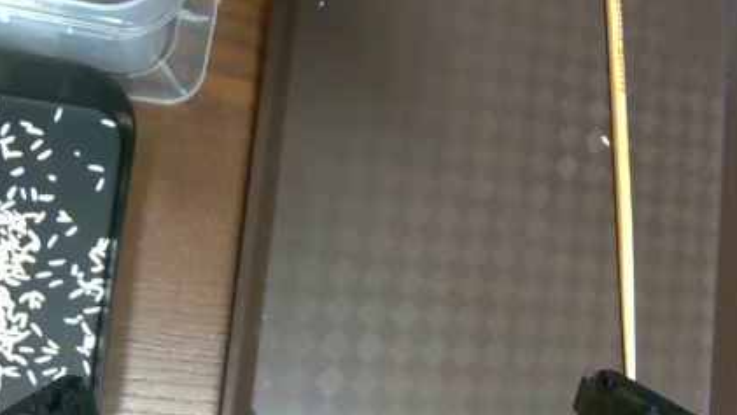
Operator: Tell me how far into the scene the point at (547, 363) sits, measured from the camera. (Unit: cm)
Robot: 31.7 centimeters
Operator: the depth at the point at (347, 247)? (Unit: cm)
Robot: 28.6 centimeters
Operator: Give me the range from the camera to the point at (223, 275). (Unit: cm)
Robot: 26.8 centimeters
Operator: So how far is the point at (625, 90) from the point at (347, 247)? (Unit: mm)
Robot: 193 millimeters
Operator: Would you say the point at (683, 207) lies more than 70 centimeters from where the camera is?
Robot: No
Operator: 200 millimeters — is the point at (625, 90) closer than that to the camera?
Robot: No
